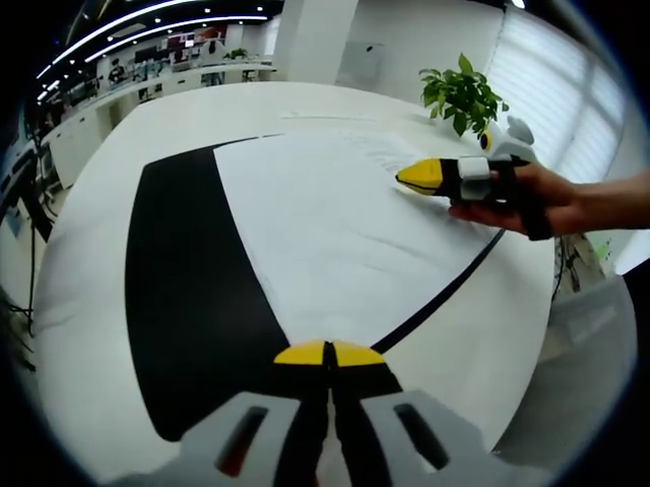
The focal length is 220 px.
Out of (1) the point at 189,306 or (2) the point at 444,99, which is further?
(2) the point at 444,99

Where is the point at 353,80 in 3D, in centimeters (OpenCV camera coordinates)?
(42.0, -262.5, 269.2)

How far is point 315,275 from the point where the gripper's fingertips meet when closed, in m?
0.053

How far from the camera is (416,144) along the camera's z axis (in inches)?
17.19

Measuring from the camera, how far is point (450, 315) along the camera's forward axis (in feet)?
0.509

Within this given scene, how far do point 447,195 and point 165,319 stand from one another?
0.911 ft

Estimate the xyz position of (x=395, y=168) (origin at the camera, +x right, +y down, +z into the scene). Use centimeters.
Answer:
(9.8, -10.9, 28.7)

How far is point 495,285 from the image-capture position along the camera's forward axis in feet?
0.621

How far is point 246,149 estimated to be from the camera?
25.5 centimetres

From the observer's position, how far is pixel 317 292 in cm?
14.3

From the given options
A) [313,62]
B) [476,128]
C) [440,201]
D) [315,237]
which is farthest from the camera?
[313,62]

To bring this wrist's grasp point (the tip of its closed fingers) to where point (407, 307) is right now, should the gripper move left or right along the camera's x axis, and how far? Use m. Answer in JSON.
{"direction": "right", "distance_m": 0.056}

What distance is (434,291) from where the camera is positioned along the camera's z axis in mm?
157

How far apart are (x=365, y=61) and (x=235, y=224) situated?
11.755ft

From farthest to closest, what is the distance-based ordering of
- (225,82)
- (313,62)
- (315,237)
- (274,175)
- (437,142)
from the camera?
(225,82) > (313,62) > (437,142) > (274,175) > (315,237)

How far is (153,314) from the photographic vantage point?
0.106 m

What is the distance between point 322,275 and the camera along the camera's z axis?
0.153 metres

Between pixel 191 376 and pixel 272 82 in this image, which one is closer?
pixel 191 376

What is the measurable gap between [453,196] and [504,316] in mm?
146

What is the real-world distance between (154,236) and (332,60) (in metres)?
3.158

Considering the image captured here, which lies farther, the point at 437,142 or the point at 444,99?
the point at 444,99

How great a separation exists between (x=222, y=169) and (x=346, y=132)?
0.231 metres

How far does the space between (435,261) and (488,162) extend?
0.379 feet

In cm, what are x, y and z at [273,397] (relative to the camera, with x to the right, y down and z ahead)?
(-1.9, 5.3, 5.8)

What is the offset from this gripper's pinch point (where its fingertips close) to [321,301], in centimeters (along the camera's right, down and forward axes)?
(-0.8, -2.0, 2.4)

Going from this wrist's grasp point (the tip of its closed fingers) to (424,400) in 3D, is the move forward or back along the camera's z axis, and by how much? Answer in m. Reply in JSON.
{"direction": "back", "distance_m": 0.064}

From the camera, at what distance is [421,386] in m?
0.113
